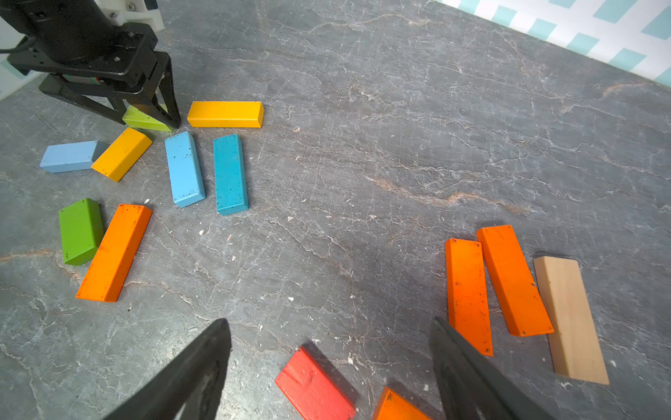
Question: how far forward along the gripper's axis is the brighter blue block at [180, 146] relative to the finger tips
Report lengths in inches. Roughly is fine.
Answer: 8 in

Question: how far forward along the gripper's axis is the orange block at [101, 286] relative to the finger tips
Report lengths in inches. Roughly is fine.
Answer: 4 in

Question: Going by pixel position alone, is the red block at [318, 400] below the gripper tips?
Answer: yes

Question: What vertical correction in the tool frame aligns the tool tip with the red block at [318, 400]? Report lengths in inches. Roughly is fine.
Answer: down 5 in

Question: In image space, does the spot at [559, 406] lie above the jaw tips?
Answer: no

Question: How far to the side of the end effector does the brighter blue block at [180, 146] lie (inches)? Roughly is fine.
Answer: left 7 in

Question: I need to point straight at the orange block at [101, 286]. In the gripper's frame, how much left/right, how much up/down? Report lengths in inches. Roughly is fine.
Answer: left 8 in, down 3 in

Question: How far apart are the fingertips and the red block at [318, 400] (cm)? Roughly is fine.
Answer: 13 cm

